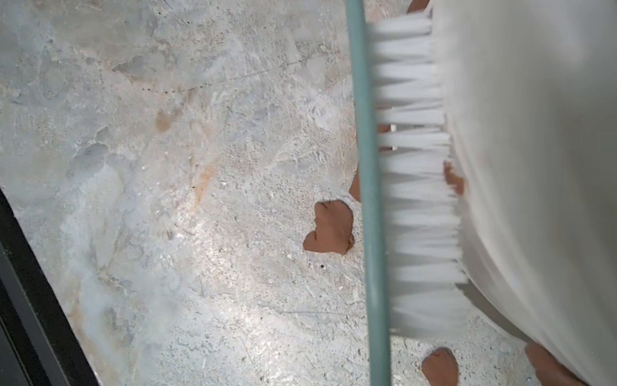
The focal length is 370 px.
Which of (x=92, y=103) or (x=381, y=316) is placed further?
(x=92, y=103)

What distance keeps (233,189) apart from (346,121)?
69 mm

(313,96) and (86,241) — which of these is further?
(86,241)

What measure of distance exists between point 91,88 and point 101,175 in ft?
0.148

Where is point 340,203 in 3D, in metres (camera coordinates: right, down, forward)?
(0.019, 0.005, 0.196)

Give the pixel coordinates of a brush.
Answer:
(418, 166)

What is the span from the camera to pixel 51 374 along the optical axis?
0.771 ft

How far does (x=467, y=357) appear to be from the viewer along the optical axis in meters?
0.181

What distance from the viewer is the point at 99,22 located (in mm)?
229

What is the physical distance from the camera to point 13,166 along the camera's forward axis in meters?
0.241

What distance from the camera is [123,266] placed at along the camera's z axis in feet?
0.738

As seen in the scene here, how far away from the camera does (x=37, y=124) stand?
23.8 centimetres

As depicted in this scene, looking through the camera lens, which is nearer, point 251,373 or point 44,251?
point 251,373

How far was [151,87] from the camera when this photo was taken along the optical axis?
8.74 inches

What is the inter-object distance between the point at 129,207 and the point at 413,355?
0.170 meters

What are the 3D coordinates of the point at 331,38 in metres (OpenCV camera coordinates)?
(0.014, -0.076, 0.198)

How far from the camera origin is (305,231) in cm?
20.1

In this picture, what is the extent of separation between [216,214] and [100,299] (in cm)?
7.9
